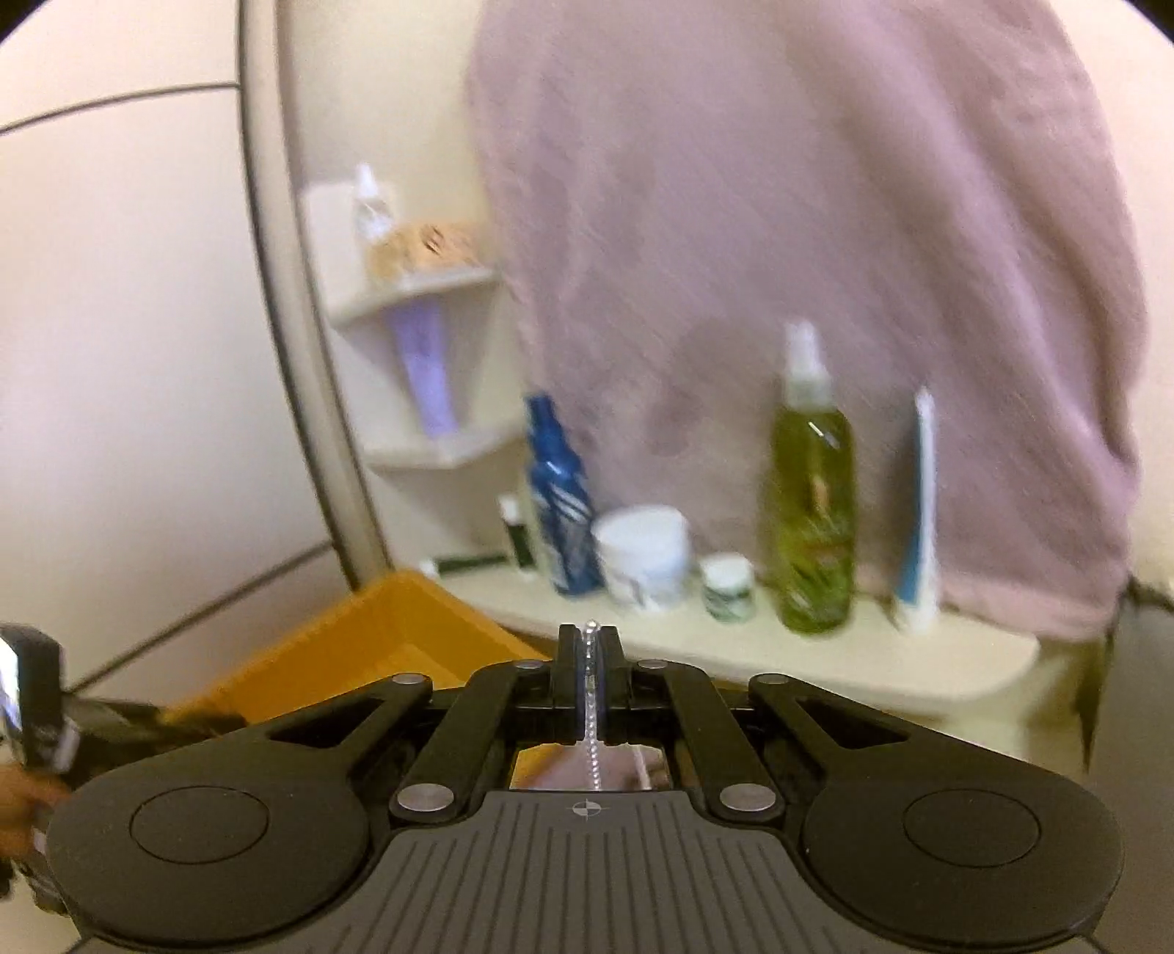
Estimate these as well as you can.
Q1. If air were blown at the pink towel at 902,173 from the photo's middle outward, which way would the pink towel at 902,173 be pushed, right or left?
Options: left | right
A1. right

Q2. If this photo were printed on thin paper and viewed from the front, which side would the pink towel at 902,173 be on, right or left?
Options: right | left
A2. right

